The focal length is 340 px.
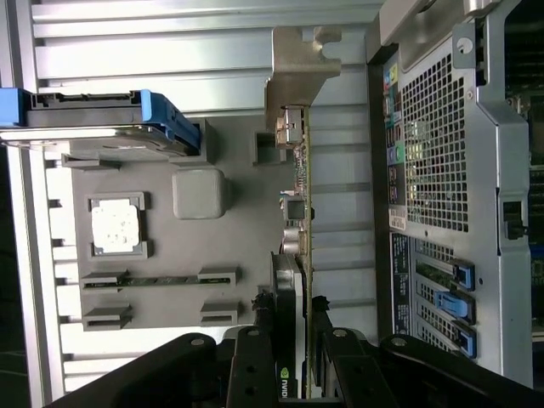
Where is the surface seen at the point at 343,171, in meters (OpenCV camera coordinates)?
(0.073, -0.037, 0.337)

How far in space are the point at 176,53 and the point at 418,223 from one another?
0.903 feet

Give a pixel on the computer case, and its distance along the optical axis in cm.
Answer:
[433,171], 24.0 cm

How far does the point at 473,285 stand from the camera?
0.196m

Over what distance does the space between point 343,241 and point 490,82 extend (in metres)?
0.195

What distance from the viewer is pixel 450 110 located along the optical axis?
21.4 cm

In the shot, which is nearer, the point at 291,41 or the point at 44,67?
the point at 291,41

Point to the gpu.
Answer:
(302, 195)

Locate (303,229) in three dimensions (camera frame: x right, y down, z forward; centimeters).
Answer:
(1.5, 0.9, 15.0)

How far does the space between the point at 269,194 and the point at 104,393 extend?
0.267 meters

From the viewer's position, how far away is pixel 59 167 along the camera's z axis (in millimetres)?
337

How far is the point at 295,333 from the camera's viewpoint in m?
0.131

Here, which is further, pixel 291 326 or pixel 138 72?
pixel 138 72

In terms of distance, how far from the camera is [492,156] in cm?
17.5

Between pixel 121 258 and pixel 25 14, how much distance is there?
0.850 feet

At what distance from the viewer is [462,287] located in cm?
20.4

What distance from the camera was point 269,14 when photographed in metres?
0.326

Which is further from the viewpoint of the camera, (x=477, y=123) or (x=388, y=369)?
(x=477, y=123)

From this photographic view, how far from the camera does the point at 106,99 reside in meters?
0.177
